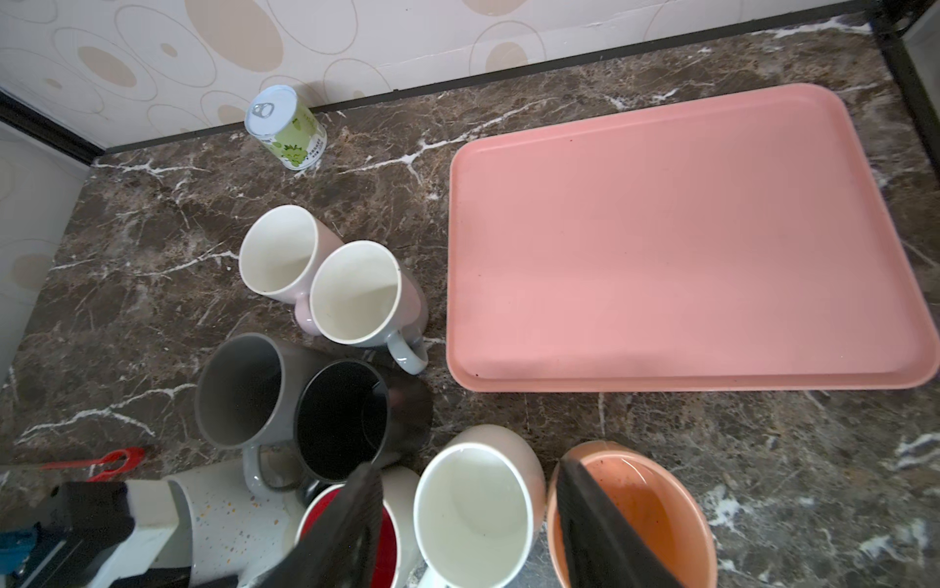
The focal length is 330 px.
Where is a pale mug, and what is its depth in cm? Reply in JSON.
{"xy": [289, 241], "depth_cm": 32.5}
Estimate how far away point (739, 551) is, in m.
0.244
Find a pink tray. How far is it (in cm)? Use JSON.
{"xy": [677, 248], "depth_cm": 31.1}
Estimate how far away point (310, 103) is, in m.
0.514
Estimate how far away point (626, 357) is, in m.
0.295
